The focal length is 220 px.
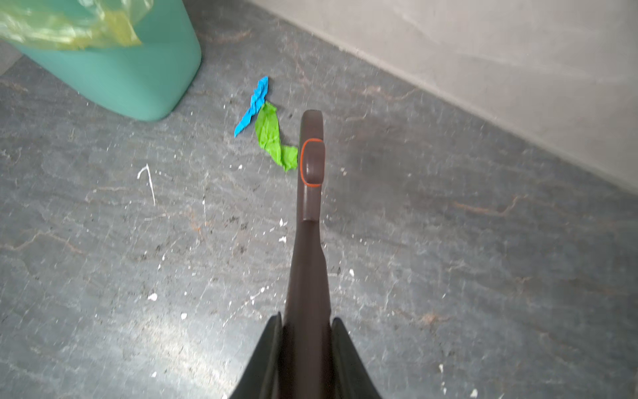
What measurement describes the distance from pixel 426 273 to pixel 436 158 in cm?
17.8

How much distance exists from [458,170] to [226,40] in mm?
483

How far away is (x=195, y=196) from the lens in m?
0.356

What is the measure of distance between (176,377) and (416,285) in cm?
34.6

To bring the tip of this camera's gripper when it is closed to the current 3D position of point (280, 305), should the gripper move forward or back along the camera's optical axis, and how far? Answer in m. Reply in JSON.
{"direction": "forward", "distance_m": 0.221}

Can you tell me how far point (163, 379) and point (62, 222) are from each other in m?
0.272

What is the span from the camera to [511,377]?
0.966 feet

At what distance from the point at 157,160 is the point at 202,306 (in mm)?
233

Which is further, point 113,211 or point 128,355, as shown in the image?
point 113,211

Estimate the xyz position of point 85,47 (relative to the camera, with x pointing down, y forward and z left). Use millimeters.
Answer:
(-151, 235, 231)

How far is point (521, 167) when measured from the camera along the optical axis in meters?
0.372

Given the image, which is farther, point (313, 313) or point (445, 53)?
point (445, 53)

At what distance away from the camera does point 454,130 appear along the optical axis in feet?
1.277

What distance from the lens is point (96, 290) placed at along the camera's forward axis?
0.319 meters

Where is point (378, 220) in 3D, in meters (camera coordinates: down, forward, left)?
(0.029, 0.348, -0.114)

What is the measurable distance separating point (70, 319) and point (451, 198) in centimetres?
58.5

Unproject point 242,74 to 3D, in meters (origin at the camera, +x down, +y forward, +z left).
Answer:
(-0.219, 0.417, 0.116)

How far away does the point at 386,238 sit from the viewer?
34.1 centimetres

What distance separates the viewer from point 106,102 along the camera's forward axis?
35.4 cm

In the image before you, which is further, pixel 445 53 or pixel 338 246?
pixel 445 53

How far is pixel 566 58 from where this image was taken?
30.0 cm

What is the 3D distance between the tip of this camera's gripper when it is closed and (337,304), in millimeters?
243

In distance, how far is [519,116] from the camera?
0.384 meters

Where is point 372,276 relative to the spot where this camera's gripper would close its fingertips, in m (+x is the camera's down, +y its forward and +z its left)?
(0.054, 0.232, -0.099)

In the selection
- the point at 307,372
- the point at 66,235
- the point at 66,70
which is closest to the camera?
the point at 307,372

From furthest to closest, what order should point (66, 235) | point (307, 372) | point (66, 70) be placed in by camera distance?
point (66, 235)
point (66, 70)
point (307, 372)

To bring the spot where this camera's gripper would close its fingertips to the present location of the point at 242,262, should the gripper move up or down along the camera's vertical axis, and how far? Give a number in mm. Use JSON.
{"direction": "down", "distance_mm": 36}
